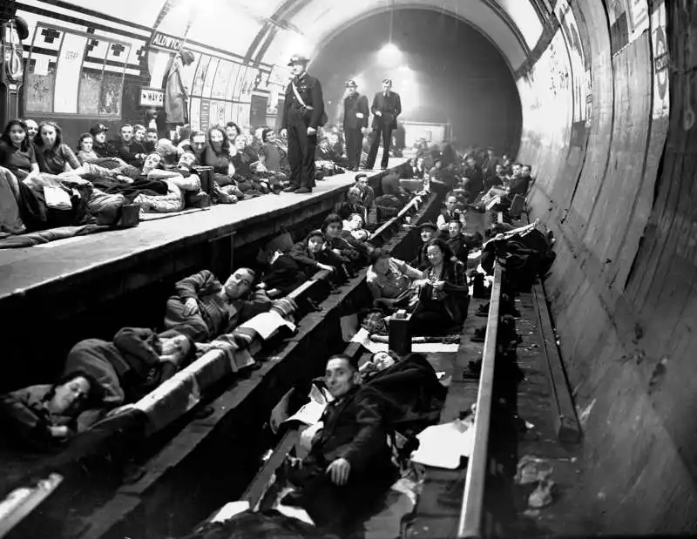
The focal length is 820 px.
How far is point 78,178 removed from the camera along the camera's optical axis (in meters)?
9.76

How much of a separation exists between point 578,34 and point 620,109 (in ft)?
12.1

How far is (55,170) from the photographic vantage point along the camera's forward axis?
10.1 meters

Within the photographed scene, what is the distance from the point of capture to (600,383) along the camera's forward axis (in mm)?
5352

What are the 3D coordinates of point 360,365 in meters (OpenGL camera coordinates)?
(0.12, -1.02, -8.74)

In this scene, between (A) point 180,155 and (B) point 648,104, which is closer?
(B) point 648,104

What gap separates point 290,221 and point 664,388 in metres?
8.97

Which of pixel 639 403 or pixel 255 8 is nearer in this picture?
pixel 639 403

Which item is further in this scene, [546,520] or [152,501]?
[152,501]

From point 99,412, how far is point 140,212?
565 centimetres

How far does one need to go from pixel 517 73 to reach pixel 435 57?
4.36 meters

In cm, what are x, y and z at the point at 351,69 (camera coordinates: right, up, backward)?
(11, 751, -3084)

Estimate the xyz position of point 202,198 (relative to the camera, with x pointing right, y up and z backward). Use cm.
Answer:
(-211, 103, -1191)

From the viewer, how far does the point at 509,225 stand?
1355 cm

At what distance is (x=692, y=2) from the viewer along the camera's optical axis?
4656mm

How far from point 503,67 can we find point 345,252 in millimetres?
20382

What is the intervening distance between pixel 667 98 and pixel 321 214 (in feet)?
32.3

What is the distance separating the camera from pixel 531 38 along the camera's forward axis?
19516mm

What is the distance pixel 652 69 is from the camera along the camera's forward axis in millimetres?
6141

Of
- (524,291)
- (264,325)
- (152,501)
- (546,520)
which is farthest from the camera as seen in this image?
(524,291)

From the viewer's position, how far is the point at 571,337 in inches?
279

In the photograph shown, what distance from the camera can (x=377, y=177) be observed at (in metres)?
20.7

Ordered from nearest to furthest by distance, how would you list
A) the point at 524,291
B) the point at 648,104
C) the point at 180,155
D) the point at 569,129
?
the point at 648,104 < the point at 524,291 < the point at 180,155 < the point at 569,129
